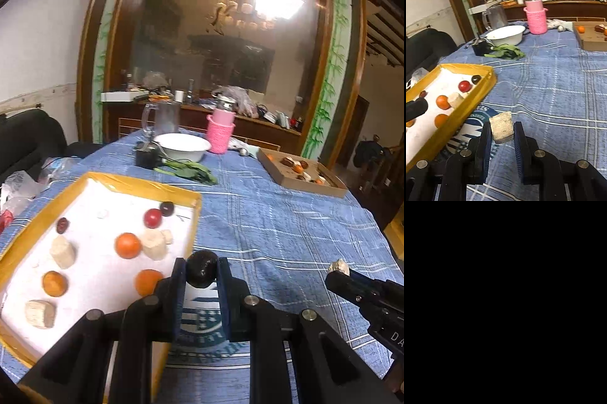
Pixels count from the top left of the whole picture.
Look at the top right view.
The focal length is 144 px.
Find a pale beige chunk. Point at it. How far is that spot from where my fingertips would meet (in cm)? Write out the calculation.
Where the fingertips would meet: at (501, 128), depth: about 12.9 cm
Pale beige chunk: at (501, 127), depth: about 11.1 cm
Ahead = object depth - fingertip depth = 11.1 - 12.9 = -1.8 cm
Right of the fingertips: about 0.0 cm
Down from the fingertips: about -0.6 cm
Straight-line distance = sqrt(ahead^2 + right^2 + down^2) = sqrt((-1.8)^2 + 0.0^2 + (-0.6)^2) = 1.9 cm
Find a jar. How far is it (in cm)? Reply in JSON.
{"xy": [535, 18], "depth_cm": 49.9}
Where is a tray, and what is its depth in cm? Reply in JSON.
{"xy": [476, 96], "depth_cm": 29.7}
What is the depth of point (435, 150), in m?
0.219
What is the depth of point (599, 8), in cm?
63.2
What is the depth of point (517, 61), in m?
0.361
